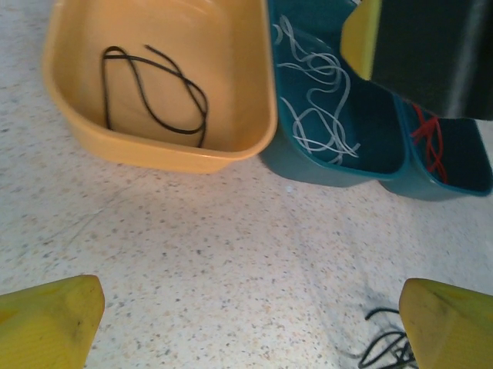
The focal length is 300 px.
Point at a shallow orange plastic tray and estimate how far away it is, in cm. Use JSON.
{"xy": [216, 38], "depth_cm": 33.0}
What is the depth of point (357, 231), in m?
0.333
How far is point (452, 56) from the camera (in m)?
0.099
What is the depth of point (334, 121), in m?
0.371
